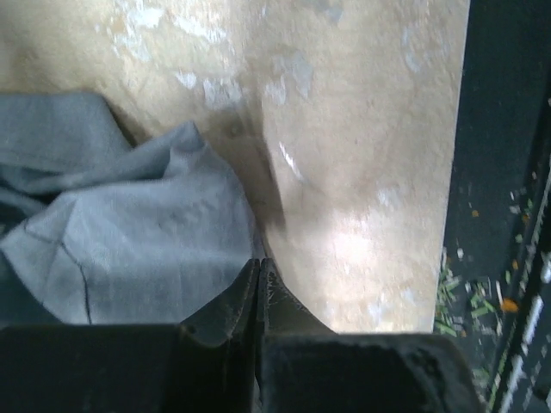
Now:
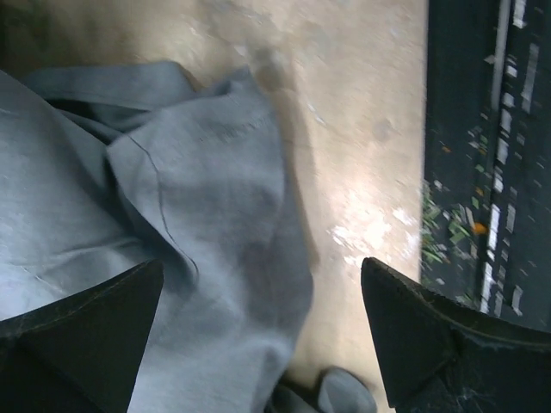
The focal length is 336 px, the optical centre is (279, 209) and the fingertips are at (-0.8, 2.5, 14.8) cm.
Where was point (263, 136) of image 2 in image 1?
[223, 216]
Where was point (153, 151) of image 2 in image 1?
[69, 242]
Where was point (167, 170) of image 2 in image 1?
[92, 263]
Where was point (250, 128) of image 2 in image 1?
[203, 208]
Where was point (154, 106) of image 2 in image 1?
[68, 164]
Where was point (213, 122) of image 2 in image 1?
[151, 208]
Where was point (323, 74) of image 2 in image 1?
[305, 118]
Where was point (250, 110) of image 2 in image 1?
[202, 185]
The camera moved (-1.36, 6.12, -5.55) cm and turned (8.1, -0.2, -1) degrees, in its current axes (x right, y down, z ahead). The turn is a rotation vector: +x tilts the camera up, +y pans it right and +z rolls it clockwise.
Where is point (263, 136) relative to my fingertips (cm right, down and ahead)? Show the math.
Same point in image 1: (223, 216)
Lens distortion: small
Corrected for the turn = (223, 216) rotated by (-8.1, 0.2, 1) degrees = (223, 263)
Parallax in y = 263 - 136 = 127 px
Pixels from centre = 263 - 209 = 54 px
Depth = (focal length * move down - pixels from centre * move ahead) / parallax = (336 * 6.12 - 54 * (-5.55)) / 127 = (2056.32 - (-299.7)) / 127 = 2356.02 / 127 = 18.6 cm
Right of the camera = (x - centre x) * depth / focal length = (263 - 279) * 18.6 / 336 = -0.9 cm
Down from the camera = (y - centre y) * depth / focal length = (136 - 209) * 18.6 / 336 = -4.0 cm
From the fingertips = (right, down, depth) - fingertips = (-0.9, -4.0, 18.6) - (-0.8, 2.5, 14.8) = (-0.1, -6.5, 3.8) cm
Between the fingers? no
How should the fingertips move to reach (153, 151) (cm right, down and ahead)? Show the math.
Same point in image 1: (69, 242)
Lens distortion: small
Corrected for the turn = (69, 242) rotated by (-8.1, 0.2, 1) degrees = (65, 287)
Parallax in y = 287 - 151 = 136 px
Pixels from centre = 287 - 209 = 78 px
Depth = (focal length * move down - pixels from centre * move ahead) / parallax = (336 * 6.12 - 78 * (-5.55)) / 136 = (2056.32 - (-432.9)) / 136 = 2489.22 / 136 = 18.3 cm
Right of the camera = (x - centre x) * depth / focal length = (153 - 279) * 18.3 / 336 = -6.9 cm
Down from the camera = (y - centre y) * depth / focal length = (151 - 209) * 18.3 / 336 = -3.2 cm
From the fingertips = (right, down, depth) - fingertips = (-6.9, -3.2, 18.3) - (-0.8, 2.5, 14.8) = (-6.1, -5.7, 3.5) cm
Between the fingers? no
